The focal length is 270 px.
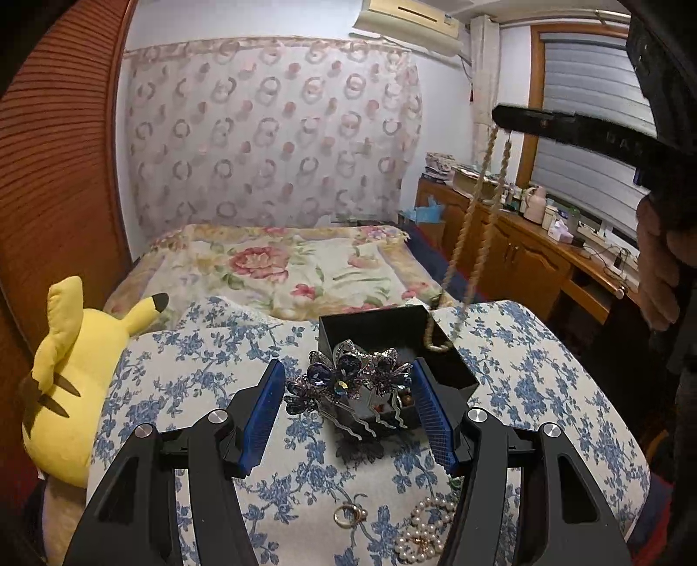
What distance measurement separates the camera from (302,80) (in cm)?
145.7

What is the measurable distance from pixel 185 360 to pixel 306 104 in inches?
77.80

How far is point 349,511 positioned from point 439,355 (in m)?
0.19

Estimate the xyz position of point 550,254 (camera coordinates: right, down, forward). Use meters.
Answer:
(1.059, -0.215, 1.095)

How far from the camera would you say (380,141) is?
1.86m

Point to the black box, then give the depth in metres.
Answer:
(458, 375), 0.254 metres

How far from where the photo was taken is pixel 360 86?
1574 mm

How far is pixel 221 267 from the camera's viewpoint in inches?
39.43

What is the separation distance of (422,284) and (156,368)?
0.93 m

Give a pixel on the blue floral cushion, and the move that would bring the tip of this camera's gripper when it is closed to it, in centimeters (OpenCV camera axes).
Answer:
[545, 370], offset (29.9, 7.8, 18.3)

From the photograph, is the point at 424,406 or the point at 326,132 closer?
the point at 424,406

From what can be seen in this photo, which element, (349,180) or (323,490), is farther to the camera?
(349,180)

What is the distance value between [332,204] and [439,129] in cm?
118.3

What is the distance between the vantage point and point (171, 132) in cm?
135.7

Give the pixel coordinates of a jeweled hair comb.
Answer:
(349,383)

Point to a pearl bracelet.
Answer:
[425, 533]

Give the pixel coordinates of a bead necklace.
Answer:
(479, 269)

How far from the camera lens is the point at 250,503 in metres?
0.16

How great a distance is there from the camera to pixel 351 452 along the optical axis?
217mm

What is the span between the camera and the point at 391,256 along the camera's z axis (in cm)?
122.8

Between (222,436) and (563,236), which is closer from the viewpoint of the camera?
(222,436)

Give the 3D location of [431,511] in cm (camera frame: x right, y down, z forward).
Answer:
(7.2, 18.6, 16.8)
